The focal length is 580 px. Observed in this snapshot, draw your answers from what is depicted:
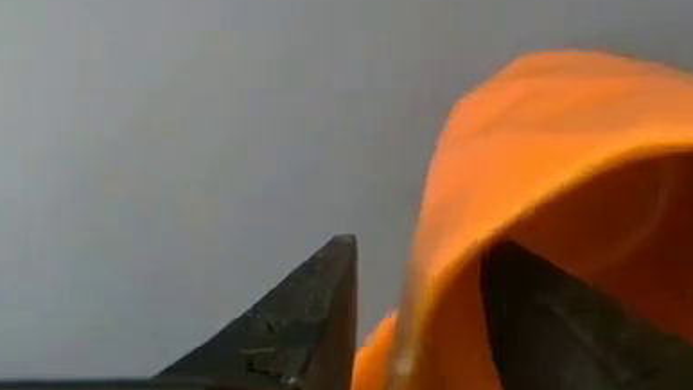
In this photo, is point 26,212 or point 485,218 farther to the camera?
point 26,212

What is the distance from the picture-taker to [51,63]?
180mm

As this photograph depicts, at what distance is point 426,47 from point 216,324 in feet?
0.405

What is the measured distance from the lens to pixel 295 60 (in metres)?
0.172

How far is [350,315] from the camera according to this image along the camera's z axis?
0.303ft

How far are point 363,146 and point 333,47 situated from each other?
32mm

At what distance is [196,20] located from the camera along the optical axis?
170 mm

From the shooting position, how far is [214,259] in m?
0.204

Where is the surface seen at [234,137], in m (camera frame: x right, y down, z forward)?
(-0.035, -0.018, 0.184)

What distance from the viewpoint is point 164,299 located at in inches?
8.37

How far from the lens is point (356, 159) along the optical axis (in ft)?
0.602

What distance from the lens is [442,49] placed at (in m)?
0.167

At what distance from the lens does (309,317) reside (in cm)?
7.3

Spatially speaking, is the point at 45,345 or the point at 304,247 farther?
the point at 45,345

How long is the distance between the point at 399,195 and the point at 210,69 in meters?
0.070

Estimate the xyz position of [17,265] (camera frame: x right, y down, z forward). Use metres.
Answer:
(-0.117, 0.025, 0.212)

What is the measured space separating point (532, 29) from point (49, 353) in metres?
0.208

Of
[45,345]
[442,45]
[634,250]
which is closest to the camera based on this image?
[634,250]

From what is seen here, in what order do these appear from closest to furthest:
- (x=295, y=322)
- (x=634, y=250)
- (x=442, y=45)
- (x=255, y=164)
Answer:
(x=295, y=322) < (x=634, y=250) < (x=442, y=45) < (x=255, y=164)

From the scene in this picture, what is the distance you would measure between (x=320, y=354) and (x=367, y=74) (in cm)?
11.7

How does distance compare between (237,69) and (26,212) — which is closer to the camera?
(237,69)

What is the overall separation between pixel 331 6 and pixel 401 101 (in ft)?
0.114

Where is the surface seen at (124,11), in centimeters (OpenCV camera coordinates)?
(-6.6, -5.4, 17.1)
